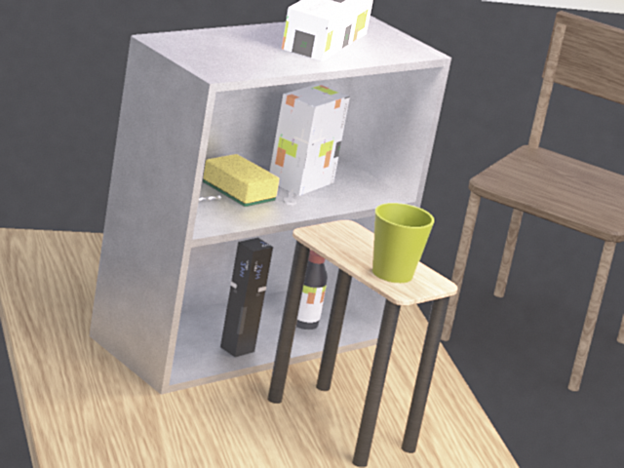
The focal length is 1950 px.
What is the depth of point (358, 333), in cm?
338.4
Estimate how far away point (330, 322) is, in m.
3.154
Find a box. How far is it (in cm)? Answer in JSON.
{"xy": [308, 138], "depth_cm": 318.9}
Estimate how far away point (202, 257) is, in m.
3.326
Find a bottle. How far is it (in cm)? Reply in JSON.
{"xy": [312, 292], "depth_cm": 333.6}
